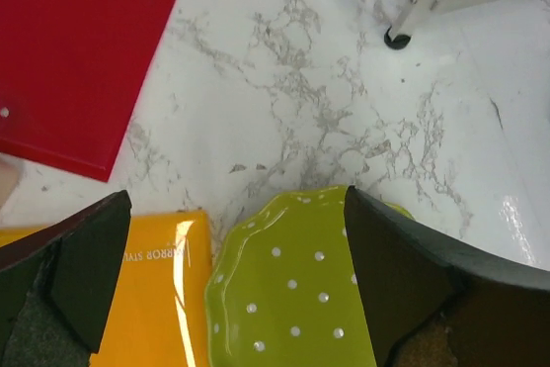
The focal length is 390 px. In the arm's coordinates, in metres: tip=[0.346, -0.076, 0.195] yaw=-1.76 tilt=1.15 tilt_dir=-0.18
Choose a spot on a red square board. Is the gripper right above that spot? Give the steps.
Red square board: at (41, 22)
Spot straight below the gripper: (244, 231)
Gap right in the picture ≈ -0.200 m
Gap up in the picture ≈ 0.207 m
Picture right, in the arm's axes = (cos(yaw), sin(yaw)) = (cos(-1.76), sin(-1.76)) = (-0.188, -0.982)
Picture up, in the arm's axes = (-sin(yaw), cos(yaw)) = (0.982, -0.188)
Move = gap right * picture right + gap up * picture up = -0.200 * (-0.188, -0.982) + 0.207 * (0.982, -0.188) = (0.241, 0.157) m
Target = tip + move = (0.346, -0.076) + (0.241, 0.157) = (0.587, 0.081) m
Length of the move = sqrt(0.241^2 + 0.157^2) = 0.288 m
Lined up (within 0.02 m)? 0.288 >= 0.02, so no
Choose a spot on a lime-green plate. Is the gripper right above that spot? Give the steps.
Lime-green plate: at (287, 327)
Spot straight below the gripper: (244, 231)
Gap right in the picture ≈ 0.032 m
Gap up in the picture ≈ -0.073 m
Picture right, in the arm's axes = (cos(yaw), sin(yaw)) = (cos(-1.76), sin(-1.76)) = (-0.188, -0.982)
Picture up, in the arm's axes = (-sin(yaw), cos(yaw)) = (0.982, -0.188)
Move = gap right * picture right + gap up * picture up = 0.032 * (-0.188, -0.982) + (-0.073) * (0.982, -0.188) = (-0.078, -0.018) m
Target = tip + move = (0.346, -0.076) + (-0.078, -0.018) = (0.268, -0.094) m
Length of the move = sqrt((-0.078)^2 + (-0.018)^2) = 0.080 m
Lined up (within 0.02 m)? 0.080 >= 0.02, so no
